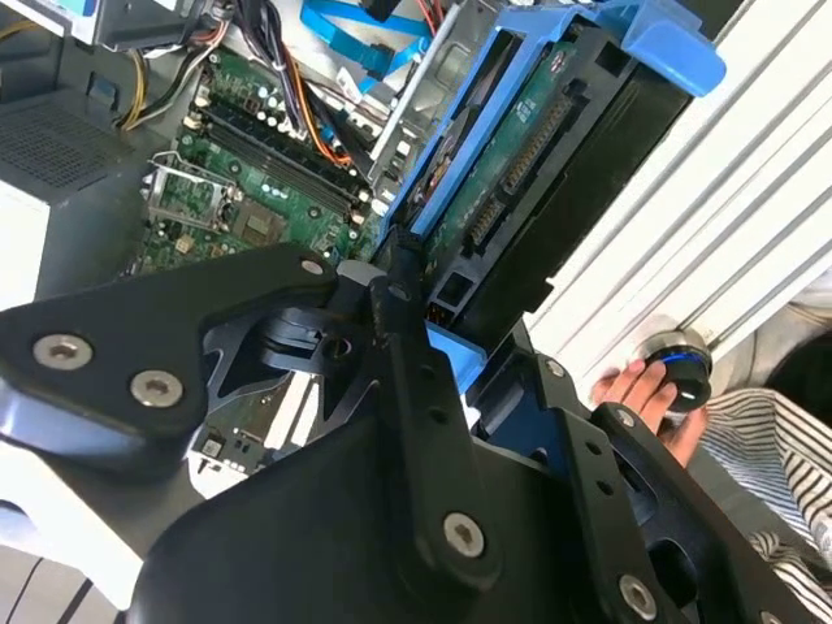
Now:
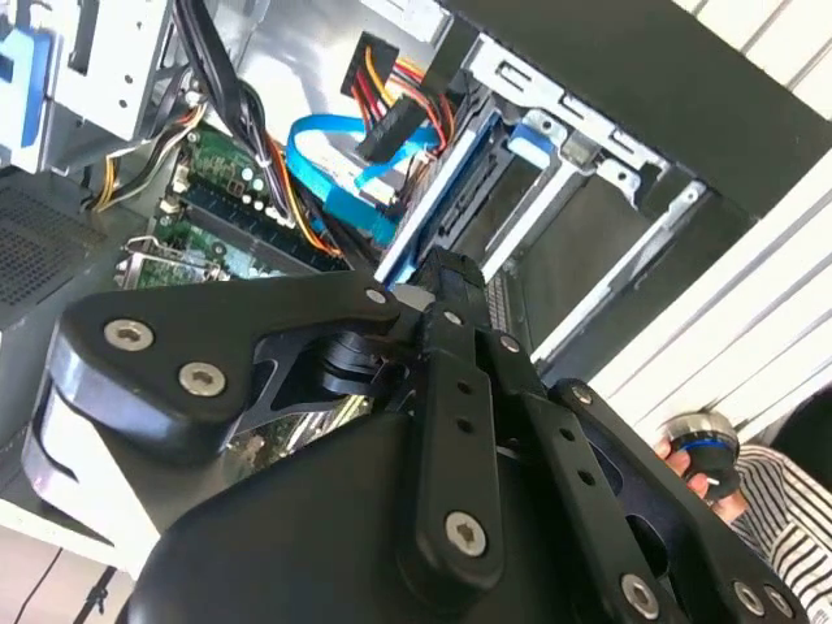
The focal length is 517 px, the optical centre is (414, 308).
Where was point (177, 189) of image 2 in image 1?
[200, 103]
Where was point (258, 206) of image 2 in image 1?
[271, 122]
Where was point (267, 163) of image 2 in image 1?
[282, 67]
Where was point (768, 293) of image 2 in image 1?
[734, 209]
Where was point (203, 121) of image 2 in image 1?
[223, 44]
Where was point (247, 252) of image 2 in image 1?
[261, 170]
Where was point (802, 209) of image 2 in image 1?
[761, 127]
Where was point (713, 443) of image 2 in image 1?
[687, 358]
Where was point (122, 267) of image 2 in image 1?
[148, 180]
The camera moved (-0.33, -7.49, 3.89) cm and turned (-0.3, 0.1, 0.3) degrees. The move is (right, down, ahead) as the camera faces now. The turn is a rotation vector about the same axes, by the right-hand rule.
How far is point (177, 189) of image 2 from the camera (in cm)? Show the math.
In image 1: (200, 103)
Lens distortion: small
With the camera's turn undone = (200, 103) rotated by (0.3, -0.1, -0.3) degrees = (197, 101)
Parallax in y = 101 − 189 = -88 px
Pixels from centre = 101 − 308 = -207 px
Depth = (focal length × move down − pixels from centre × move ahead) / parallax = (517 × (-7.49) − (-207) × 3.89) / (-88) = (-3872.33 − (-805.23)) / (-88) = -3067.1 / (-88) = 34.9 cm
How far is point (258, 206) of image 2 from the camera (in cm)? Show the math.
In image 1: (271, 122)
Lens distortion: small
With the camera's turn undone = (271, 122) rotated by (0.3, -0.1, -0.3) degrees = (269, 120)
Parallax in y = 120 − 206 = -86 px
Pixels from centre = 120 − 308 = -188 px
Depth = (focal length × move down − pixels from centre × move ahead) / parallax = (517 × (-7.49) − (-188) × 3.89) / (-86) = (-3872.33 − (-731.32)) / (-86) = -3141.01 / (-86) = 36.5 cm
